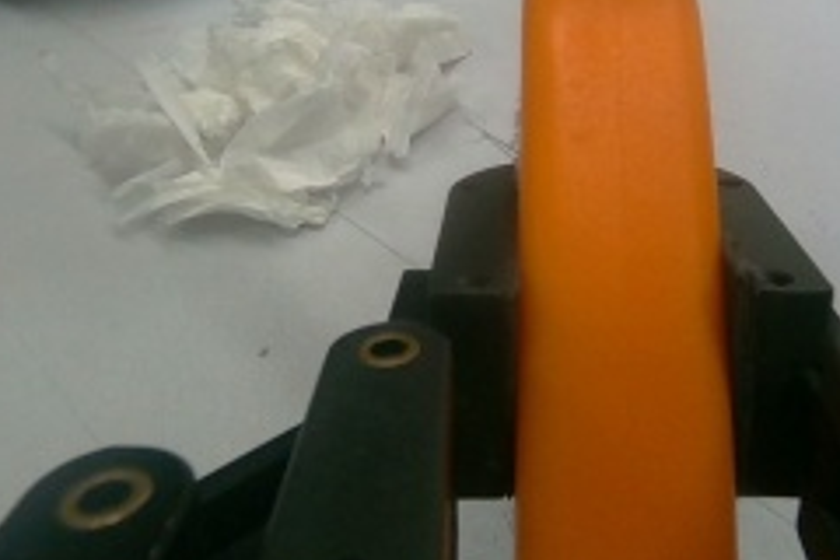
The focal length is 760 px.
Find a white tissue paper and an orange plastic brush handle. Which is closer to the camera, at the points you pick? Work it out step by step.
White tissue paper: at (264, 124), depth ≈ 25.3 cm
Orange plastic brush handle: at (624, 362), depth ≈ 7.6 cm
Compare the depths: 7.6 < 25.3
Answer: orange plastic brush handle
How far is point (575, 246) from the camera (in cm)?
8.1
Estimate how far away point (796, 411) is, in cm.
7.6
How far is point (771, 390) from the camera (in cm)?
7.6
